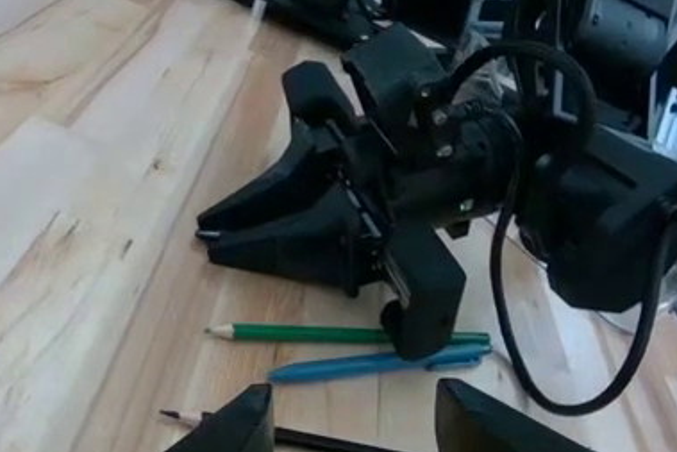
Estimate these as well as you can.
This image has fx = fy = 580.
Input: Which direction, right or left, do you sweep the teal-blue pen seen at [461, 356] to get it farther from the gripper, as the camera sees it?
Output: right
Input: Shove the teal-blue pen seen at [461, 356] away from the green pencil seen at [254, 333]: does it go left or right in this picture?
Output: right
